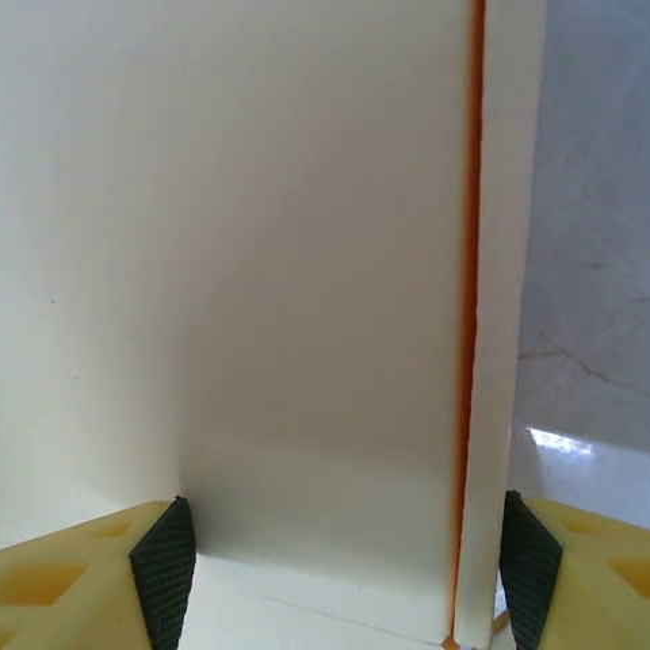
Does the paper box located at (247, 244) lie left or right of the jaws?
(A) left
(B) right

A

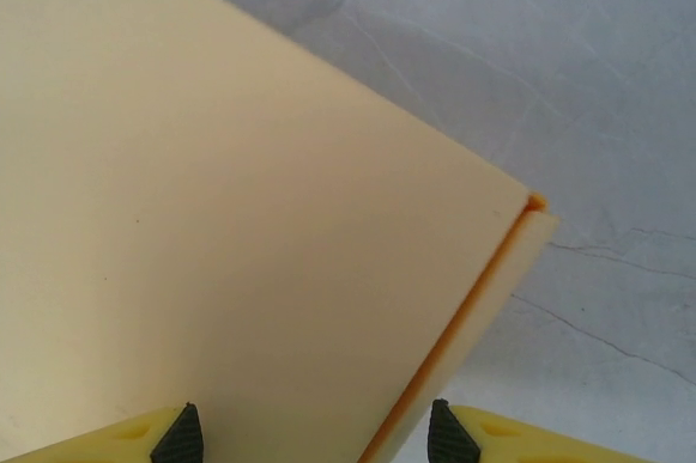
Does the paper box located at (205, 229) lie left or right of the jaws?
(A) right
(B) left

B

